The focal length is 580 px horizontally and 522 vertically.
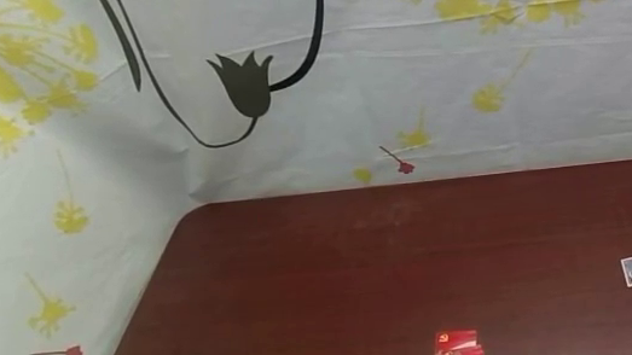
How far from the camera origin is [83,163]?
0.766 metres

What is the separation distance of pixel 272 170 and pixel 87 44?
0.273 metres

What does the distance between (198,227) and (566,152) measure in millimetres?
537

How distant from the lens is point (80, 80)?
0.706m

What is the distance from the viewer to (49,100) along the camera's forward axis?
71.9 cm

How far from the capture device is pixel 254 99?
73.9 cm

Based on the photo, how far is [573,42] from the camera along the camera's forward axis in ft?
1.952

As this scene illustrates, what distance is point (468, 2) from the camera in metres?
0.580

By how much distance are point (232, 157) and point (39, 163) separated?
0.691 feet

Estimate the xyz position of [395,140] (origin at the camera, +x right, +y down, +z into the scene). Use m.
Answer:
(0.103, -0.054, 0.757)

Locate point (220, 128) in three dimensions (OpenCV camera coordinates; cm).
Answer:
(-11.5, -6.8, 78.3)

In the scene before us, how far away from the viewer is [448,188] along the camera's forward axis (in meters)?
0.797

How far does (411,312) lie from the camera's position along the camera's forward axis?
0.657 metres

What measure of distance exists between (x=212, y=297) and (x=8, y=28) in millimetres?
388

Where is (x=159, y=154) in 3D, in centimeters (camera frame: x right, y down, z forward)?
(-19.5, -3.3, 82.8)

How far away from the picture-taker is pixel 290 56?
686mm
